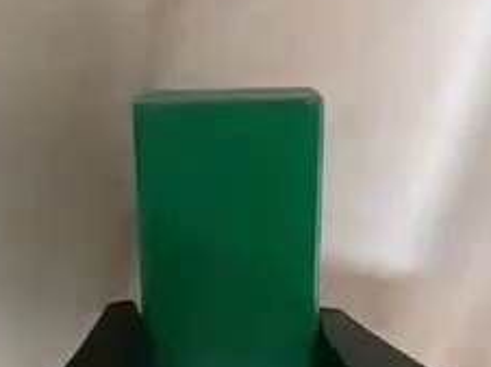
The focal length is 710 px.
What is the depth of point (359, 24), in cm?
11.4
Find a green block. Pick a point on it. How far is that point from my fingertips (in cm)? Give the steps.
Where the fingertips would meet: at (263, 338), depth ≈ 10.9 cm
Green block: at (227, 142), depth ≈ 8.6 cm
Ahead = object depth − fingertip depth = 8.6 − 10.9 = -2.3 cm
Right of the fingertips ≈ -0.7 cm
Down from the fingertips ≈ -2.8 cm
Straight-line distance = √(ahead² + right² + down²) = √((-2.3)² + (-0.7)² + (-2.8)²) = 3.7 cm
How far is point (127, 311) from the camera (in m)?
0.102
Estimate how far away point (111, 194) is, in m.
0.114
